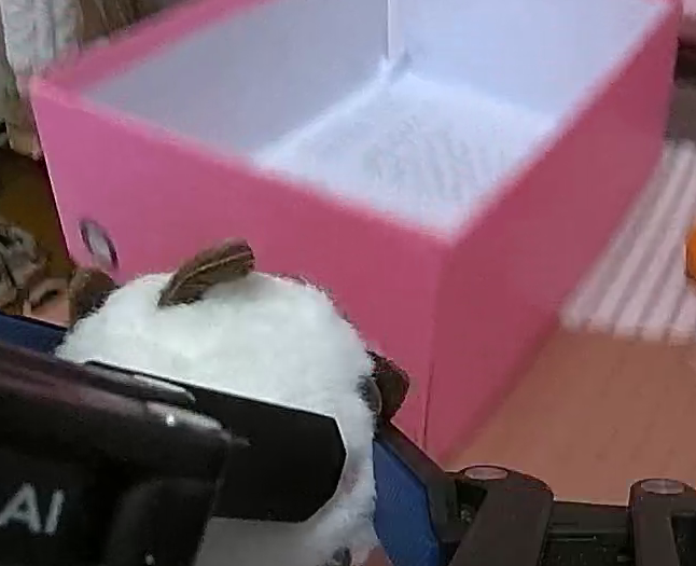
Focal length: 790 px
does the spot at pixel [171, 167] sit closer to the lens than the spot at pixel [442, 41] does
yep
I want the depth gap: how far behind the spot at pixel [453, 235] is the spot at pixel [441, 426]? [inches]
2.2 inches
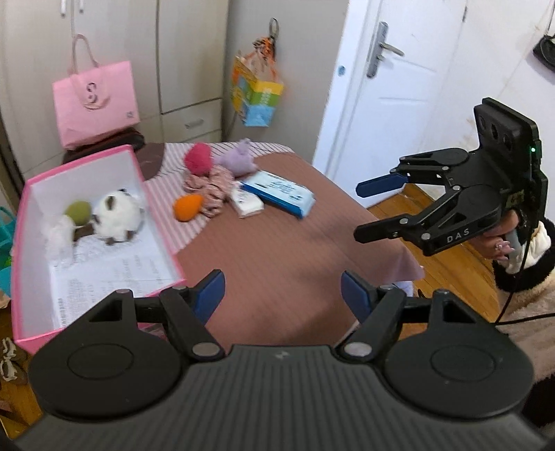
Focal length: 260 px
does the spot at pixel [146, 155] sit closer to the lens than the spot at pixel [262, 191] does
nope
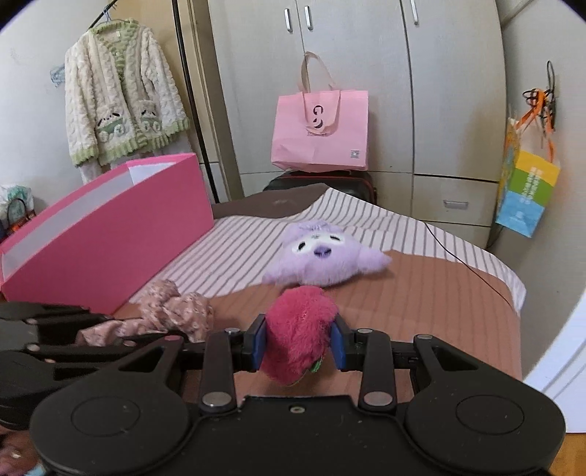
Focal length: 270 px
does the spot at pixel [329, 424] sit closer to the lens than the spot at pixel [443, 134] does
yep
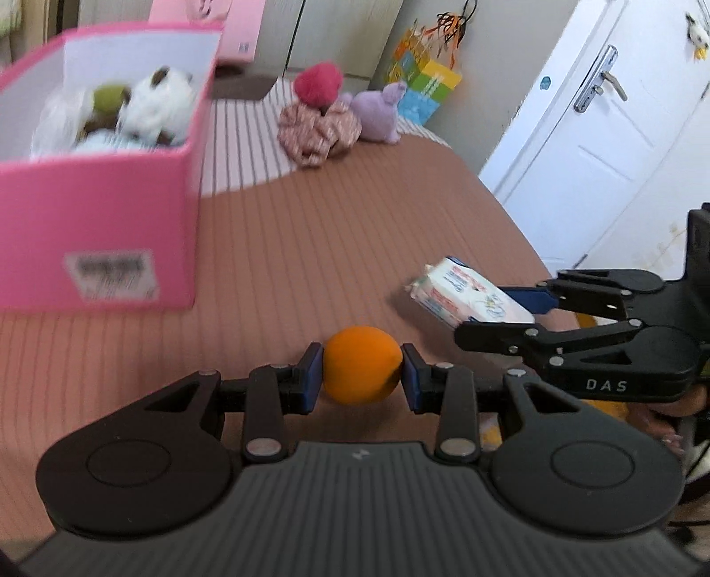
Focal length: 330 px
does the spot at pixel [205, 385] sit closer to the lens than the spot at pixel [276, 244] does
yep
